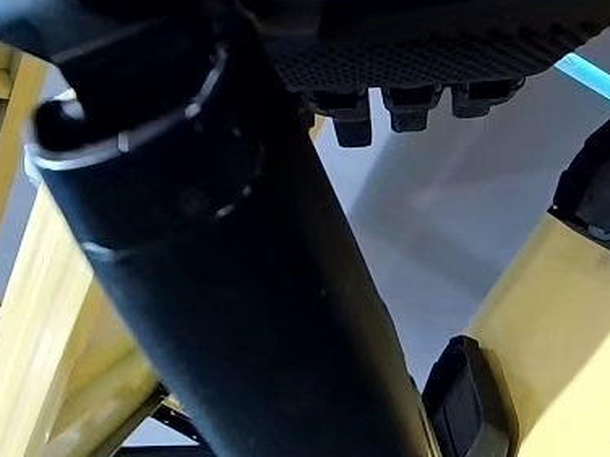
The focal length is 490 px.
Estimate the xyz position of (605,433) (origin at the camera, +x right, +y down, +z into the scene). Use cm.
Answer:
(18.8, 12.8, 28.2)

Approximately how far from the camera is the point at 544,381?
1.285ft

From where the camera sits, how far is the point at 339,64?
7.1 cm

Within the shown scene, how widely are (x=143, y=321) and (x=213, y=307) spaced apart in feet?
0.035

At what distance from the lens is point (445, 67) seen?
7.2 centimetres

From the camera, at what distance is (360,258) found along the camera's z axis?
0.075m

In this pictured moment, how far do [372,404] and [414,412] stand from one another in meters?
0.013

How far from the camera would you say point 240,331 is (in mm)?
66

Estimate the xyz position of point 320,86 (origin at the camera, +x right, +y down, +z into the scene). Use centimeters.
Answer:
(0.3, -2.3, 7.9)

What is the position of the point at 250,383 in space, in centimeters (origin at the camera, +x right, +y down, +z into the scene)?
(-0.8, 2.2, 6.9)

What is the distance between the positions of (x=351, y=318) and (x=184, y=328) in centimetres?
2.3

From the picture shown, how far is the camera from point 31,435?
1.204 ft

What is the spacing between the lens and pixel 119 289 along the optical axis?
0.067 metres

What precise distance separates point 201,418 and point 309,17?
58 millimetres

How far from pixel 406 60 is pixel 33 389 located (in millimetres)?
373

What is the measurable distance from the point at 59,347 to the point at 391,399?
322 millimetres

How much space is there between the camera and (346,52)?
6.8cm

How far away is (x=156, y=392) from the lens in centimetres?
62.9
